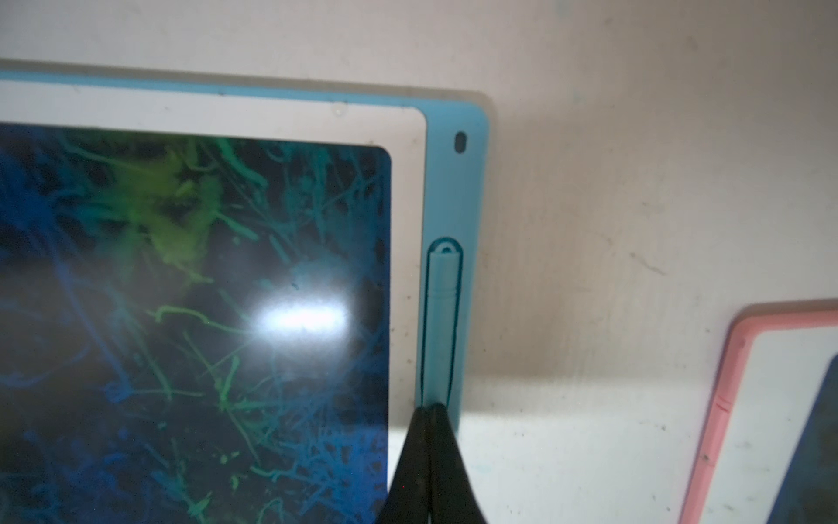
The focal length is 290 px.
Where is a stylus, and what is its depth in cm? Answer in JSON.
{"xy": [442, 312], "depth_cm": 9.1}
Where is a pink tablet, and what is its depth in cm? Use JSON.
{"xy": [734, 385], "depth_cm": 9.9}
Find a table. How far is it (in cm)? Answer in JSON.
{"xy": [635, 181], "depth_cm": 8.2}
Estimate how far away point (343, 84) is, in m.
0.073
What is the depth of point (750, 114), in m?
0.078
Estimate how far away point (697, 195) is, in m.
0.084
